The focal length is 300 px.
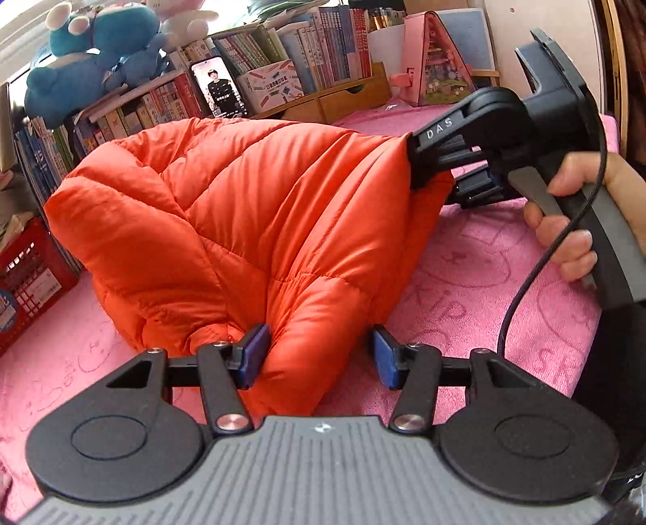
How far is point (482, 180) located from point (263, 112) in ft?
1.517

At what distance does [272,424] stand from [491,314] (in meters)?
0.140

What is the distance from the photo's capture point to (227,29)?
472 millimetres

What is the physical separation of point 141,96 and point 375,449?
0.595 metres

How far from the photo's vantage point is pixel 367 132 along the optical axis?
1.687ft

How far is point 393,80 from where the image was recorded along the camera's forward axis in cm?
59.3

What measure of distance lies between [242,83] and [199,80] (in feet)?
0.290

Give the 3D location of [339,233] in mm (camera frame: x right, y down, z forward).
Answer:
(8, -14, 150)

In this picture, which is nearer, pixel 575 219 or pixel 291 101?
pixel 575 219

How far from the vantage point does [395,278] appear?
16.9 centimetres

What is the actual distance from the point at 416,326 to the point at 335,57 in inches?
27.64

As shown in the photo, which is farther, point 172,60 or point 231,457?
point 172,60

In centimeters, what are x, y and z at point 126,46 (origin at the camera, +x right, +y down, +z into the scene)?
(-35.5, -39.0, 34.9)

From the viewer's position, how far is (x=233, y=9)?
0.518 metres

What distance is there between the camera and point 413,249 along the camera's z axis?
18.2 cm

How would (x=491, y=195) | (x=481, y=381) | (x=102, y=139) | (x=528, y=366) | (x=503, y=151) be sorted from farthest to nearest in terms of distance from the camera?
(x=102, y=139)
(x=491, y=195)
(x=503, y=151)
(x=528, y=366)
(x=481, y=381)

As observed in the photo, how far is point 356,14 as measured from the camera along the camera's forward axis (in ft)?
1.926

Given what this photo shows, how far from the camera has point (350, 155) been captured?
178mm

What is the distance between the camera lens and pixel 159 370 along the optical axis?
77 mm

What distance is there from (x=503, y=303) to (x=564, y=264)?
1.81 inches

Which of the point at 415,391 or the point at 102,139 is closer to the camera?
the point at 415,391

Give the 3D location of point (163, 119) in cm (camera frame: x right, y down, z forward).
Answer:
(-29.0, -25.9, 45.0)

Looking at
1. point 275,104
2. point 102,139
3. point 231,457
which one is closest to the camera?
point 231,457
